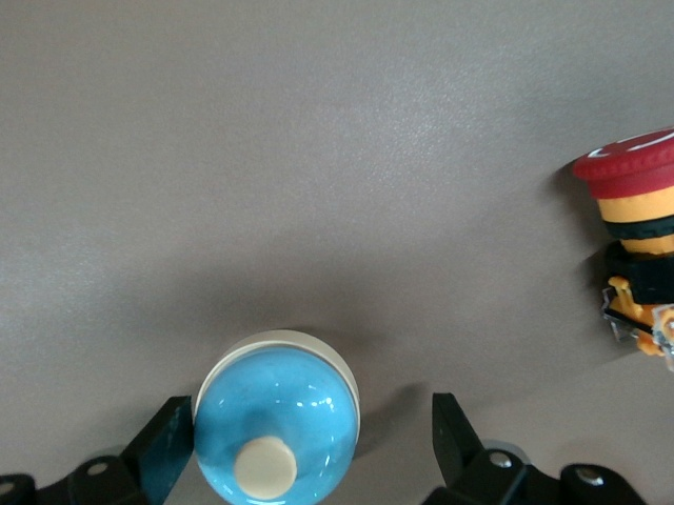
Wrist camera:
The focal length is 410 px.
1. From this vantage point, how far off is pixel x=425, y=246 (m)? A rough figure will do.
0.16 meters
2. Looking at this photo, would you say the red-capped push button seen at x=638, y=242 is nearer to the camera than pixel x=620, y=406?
yes
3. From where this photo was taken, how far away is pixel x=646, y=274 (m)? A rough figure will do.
0.13 meters
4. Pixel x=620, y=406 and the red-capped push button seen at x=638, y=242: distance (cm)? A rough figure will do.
7 centimeters
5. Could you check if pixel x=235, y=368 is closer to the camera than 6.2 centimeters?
no
